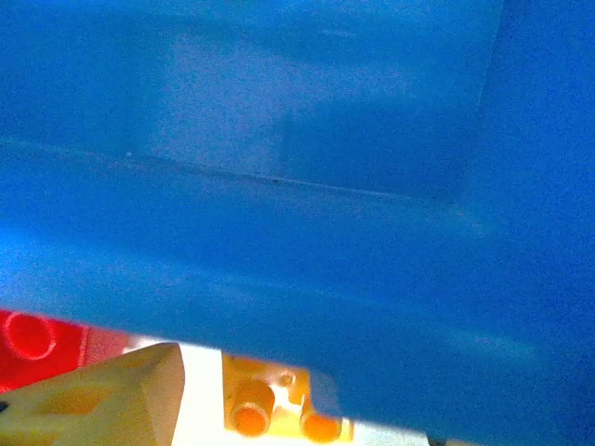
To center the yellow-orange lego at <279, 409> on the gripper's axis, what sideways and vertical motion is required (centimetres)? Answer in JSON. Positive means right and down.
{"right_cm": -0.5, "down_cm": 0.6}

